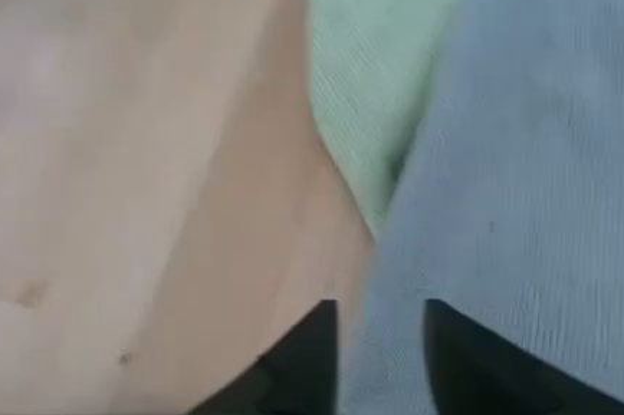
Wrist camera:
Question: How deep is the pale green towel at pixel 380,17 relative to the fingertips, in the gripper's pointing direction (centimetres)? A rough figure will do. Format: JSON
Answer: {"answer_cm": 11}

Question: For the pale green towel at pixel 380,17, give the up-or-down offset from the gripper's boresight in the wrist image. Answer in centimetres. A rough figure will do. Format: JSON Use signs: + is up.
Answer: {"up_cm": 8}

Question: Going 12 cm along the direction the fingers point: short of the grey cloth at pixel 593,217 still? Format: JSON
Answer: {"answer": false}

